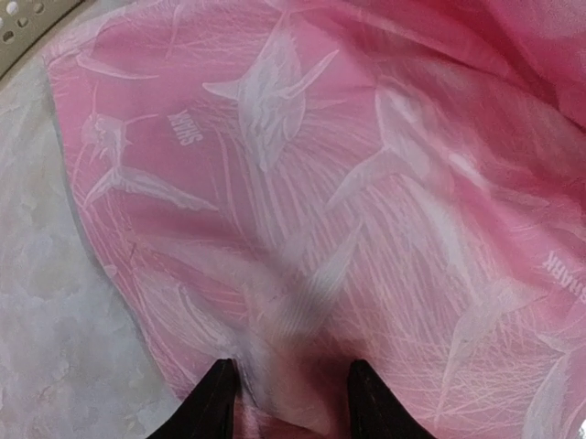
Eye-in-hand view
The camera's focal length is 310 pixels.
1. What's the distance from my viewpoint to the spot at pixel column 162, row 64?
[A] 237 mm
[B] 129 mm
[B]
2. The spot at pixel column 178, row 293 from the spot at pixel column 67, row 372, distance?
[A] 69 mm
[B] 212 mm
[C] 40 mm
[D] 121 mm
[A]
3. From this vantage point, how far off is the spot at pixel column 415, row 181?
[A] 55 mm
[B] 30 mm
[C] 103 mm
[D] 194 mm
[C]
4. At what distance from the camera does the spot at pixel column 280, row 315 appear?
[A] 62 mm
[B] 94 mm
[B]
5. How far does the spot at pixel column 486, row 416 lie from the point of view of this shot?
[A] 85 mm
[B] 57 mm
[A]
6. Can you tell if the spot at pixel column 67, row 372 is more than 40 mm away from the camera?
[A] Yes
[B] No
[A]
7. Tell me the distance from the viewpoint to the spot at pixel column 218, row 244.
[A] 101 mm
[B] 146 mm
[A]
